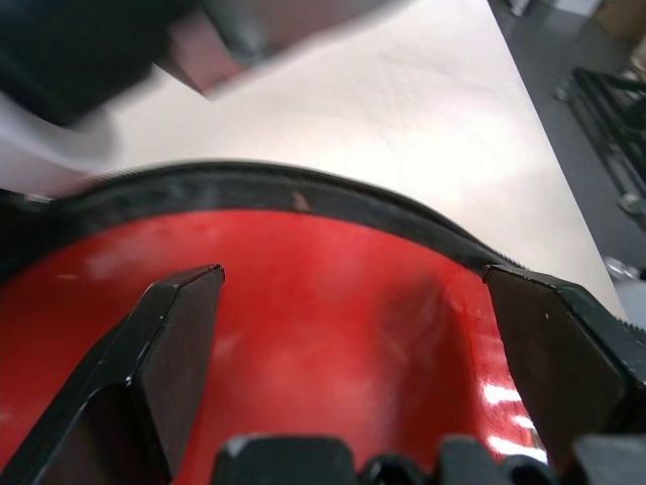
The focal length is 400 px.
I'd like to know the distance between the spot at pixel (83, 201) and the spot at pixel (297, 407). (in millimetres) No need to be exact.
89
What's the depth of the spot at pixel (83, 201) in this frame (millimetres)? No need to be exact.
121
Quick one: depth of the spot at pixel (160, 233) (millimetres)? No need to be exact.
124
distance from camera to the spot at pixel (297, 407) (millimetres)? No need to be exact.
101
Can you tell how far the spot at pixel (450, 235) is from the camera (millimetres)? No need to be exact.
132
